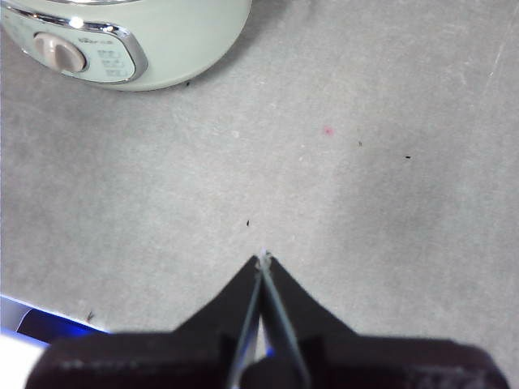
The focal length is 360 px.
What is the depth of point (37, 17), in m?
0.272
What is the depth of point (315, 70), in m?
0.415
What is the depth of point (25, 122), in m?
0.371
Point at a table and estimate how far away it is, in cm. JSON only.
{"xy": [340, 179], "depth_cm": 38.3}
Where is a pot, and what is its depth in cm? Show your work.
Position in the image: (147, 41)
Opposite edges: (18, 45), (231, 45)
Size in pixels = 231 − 18 = 213 px
True size ≈ 19.1 cm
Distance from the camera = focal length × true size ÷ size in pixels = 360 × 19.1 ÷ 213 = 32.3 cm
